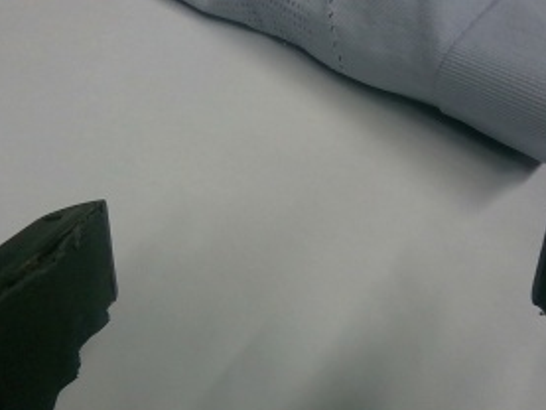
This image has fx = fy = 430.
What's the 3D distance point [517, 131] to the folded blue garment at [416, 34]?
6.0 centimetres
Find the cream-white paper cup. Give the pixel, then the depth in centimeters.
I don't see a cream-white paper cup.
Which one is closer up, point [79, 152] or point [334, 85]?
point [79, 152]
